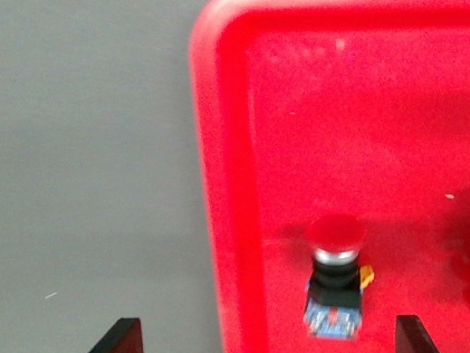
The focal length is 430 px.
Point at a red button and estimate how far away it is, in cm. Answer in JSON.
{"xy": [335, 232], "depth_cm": 27.1}
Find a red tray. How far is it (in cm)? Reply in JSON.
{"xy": [370, 98], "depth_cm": 24.9}
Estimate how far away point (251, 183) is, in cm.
27.6
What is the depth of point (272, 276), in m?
0.302
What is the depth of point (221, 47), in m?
0.226
